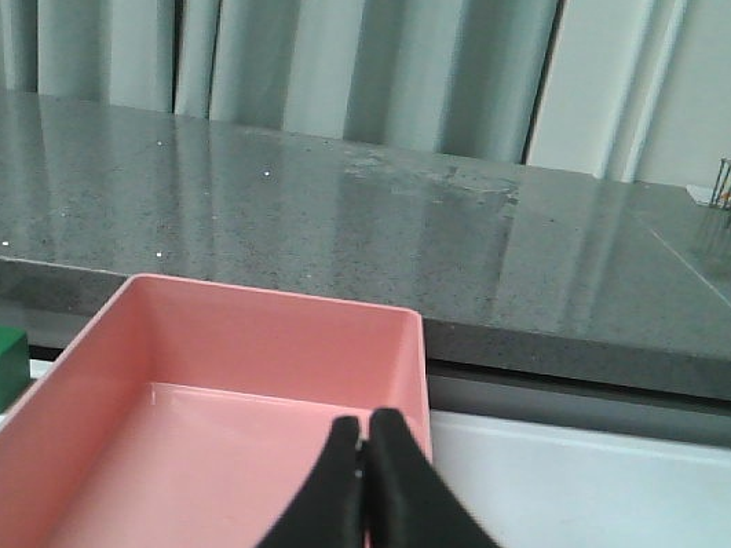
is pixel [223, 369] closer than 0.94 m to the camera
yes
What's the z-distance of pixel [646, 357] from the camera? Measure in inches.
22.5 in
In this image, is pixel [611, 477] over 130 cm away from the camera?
no
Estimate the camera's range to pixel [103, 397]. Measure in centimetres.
49.6 cm
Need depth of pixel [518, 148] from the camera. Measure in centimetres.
118.8 cm
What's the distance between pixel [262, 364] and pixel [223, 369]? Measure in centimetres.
3.4 cm
